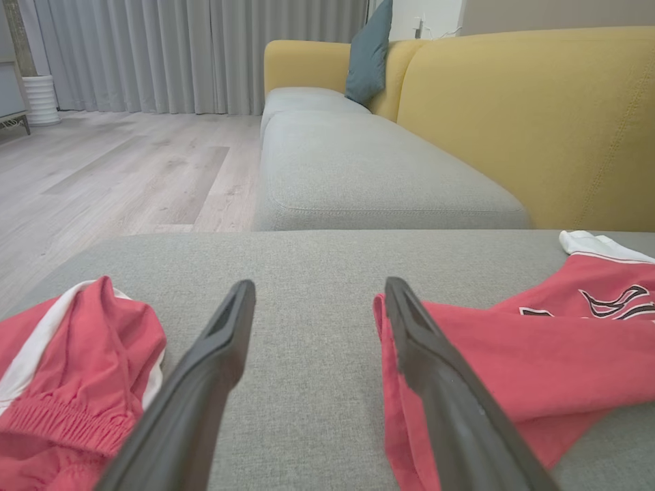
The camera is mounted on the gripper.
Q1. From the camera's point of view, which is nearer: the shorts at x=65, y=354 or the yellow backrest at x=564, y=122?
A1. The shorts

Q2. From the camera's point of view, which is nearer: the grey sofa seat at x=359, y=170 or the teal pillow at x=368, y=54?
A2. The grey sofa seat

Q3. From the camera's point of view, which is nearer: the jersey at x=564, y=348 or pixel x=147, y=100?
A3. The jersey at x=564, y=348

